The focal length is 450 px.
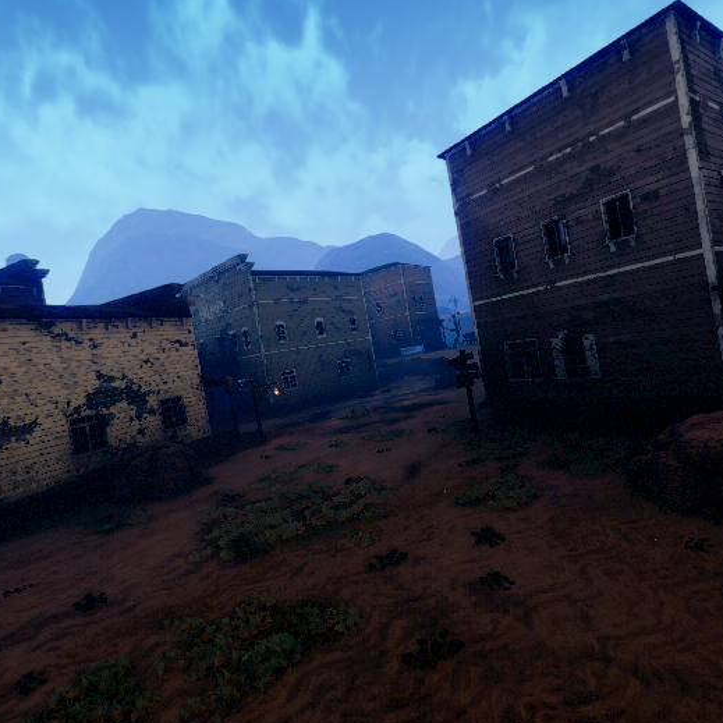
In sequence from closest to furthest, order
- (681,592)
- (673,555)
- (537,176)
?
(681,592), (673,555), (537,176)

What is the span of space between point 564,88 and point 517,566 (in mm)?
13629

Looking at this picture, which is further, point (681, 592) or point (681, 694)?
point (681, 592)

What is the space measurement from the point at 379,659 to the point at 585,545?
13.4ft

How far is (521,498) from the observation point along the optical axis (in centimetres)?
991

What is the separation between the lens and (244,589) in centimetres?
829

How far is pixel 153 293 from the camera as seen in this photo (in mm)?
22914

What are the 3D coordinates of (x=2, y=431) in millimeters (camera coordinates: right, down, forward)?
(-11787, 2272, 14780)

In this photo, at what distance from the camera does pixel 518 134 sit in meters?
14.9

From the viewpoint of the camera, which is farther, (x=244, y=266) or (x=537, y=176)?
(x=244, y=266)

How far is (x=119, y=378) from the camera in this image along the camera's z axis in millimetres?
18698

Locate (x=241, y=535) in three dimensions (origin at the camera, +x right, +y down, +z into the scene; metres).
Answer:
(-2.61, 3.79, 9.84)

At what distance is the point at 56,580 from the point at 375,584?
25.7 feet

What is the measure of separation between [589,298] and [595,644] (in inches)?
433

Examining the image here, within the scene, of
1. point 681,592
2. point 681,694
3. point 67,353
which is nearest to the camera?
point 681,694

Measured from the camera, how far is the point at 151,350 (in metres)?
20.3

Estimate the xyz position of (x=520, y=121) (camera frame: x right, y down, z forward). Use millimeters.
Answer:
(5371, -8109, 14835)

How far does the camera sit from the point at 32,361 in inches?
625

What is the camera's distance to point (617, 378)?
13594mm

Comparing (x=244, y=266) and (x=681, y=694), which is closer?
(x=681, y=694)

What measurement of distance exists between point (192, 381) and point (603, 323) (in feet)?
59.3

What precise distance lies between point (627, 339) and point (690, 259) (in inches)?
105

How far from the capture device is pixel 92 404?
17.6 meters
